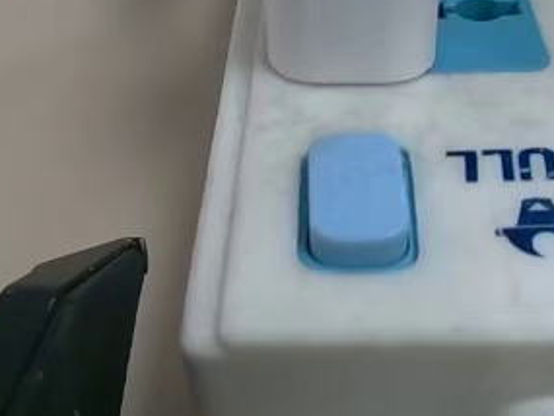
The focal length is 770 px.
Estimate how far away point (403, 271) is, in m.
0.08
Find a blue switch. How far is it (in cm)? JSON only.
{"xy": [354, 179], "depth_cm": 8.3}
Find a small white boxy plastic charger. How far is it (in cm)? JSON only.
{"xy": [459, 286], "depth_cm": 7.7}
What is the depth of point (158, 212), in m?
0.12
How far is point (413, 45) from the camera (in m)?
0.10
